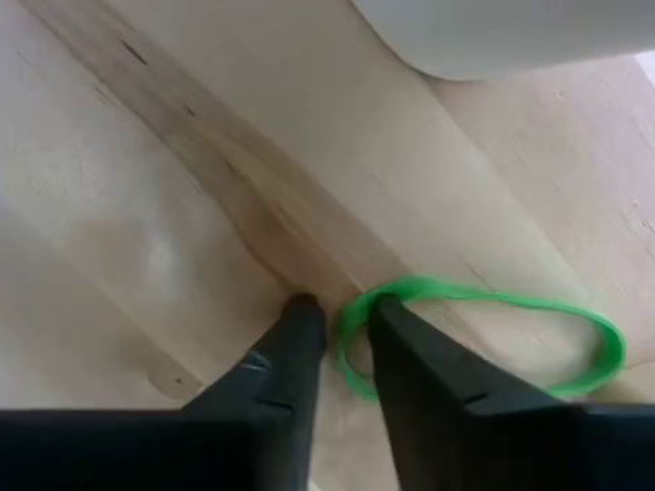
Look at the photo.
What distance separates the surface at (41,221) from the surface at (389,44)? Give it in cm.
8.8 centimeters.

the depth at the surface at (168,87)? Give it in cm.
9.6 centimeters.

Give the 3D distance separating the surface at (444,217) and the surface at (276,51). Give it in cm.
5.5 centimeters.

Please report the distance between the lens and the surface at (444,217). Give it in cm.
11.0 centimeters.

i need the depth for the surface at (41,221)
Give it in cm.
9.7 centimeters.

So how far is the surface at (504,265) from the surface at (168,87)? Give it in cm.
9.1 centimeters.

